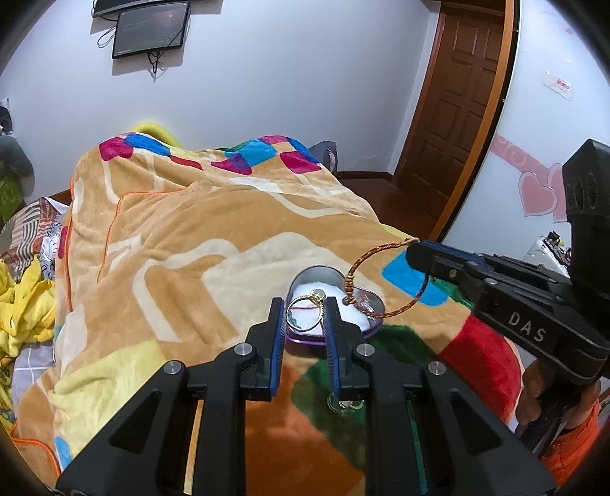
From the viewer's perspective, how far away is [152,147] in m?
0.494

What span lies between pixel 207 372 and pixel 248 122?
1511mm

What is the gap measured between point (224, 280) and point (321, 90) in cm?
156.8

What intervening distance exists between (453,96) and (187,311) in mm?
2147

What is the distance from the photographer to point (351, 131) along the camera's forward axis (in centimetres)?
170.1

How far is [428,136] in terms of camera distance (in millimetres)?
1673

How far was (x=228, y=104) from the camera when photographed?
1.156 meters

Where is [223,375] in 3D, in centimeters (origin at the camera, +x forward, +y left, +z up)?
(6.5, 2.7, -4.2)

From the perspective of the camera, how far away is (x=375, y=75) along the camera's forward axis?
1415mm

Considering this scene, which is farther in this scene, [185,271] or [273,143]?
[273,143]

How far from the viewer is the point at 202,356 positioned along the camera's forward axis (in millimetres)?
164

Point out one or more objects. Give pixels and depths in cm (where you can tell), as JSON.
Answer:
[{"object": "wooden door", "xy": [461, 99], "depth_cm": 127.0}, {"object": "heart-shaped purple box", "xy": [317, 276], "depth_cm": 26.1}, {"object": "patterned blanket", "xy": [183, 237], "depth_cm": 28.1}, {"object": "red-and-gold braided bracelet", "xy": [366, 267]}, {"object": "gold ring", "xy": [301, 319]}]

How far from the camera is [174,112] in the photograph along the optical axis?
1020 millimetres

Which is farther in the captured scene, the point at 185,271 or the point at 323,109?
the point at 323,109

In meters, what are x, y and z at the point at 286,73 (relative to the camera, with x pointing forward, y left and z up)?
(1.166, 0.120, 1.074)

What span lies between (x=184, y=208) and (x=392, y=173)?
7.333ft

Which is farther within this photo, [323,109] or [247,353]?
[323,109]

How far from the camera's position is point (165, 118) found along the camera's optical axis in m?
1.011
